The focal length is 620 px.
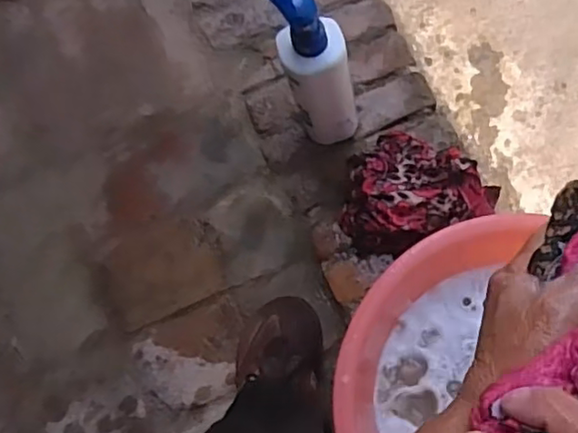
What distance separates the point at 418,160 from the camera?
73.6 centimetres

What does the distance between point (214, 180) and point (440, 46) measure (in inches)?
14.75

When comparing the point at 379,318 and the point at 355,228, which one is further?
the point at 355,228

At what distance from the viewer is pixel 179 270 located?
0.80 metres

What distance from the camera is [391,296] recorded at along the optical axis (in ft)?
2.08

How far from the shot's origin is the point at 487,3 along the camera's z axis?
0.91 meters

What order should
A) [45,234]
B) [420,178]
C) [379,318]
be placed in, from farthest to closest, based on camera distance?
[45,234] → [420,178] → [379,318]

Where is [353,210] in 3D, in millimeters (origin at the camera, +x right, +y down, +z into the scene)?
(82, -5, 745)

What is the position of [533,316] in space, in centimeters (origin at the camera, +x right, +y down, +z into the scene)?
(11.4, 4.6, 26.9)

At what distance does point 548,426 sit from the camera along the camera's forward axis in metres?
0.22

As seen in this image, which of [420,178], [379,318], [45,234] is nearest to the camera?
[379,318]

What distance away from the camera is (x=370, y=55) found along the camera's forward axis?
0.84 metres

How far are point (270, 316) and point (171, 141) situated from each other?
273mm

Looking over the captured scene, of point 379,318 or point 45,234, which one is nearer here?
point 379,318

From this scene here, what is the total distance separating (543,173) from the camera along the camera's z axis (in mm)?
831

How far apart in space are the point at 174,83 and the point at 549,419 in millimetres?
737

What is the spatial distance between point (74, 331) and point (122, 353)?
68mm

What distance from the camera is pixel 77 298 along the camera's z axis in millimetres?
820

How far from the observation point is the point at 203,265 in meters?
0.80

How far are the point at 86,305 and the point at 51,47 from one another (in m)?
0.34

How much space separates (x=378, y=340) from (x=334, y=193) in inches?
8.42

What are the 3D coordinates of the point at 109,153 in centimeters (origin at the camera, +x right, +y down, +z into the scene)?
(-21.6, -7.2, 86.2)
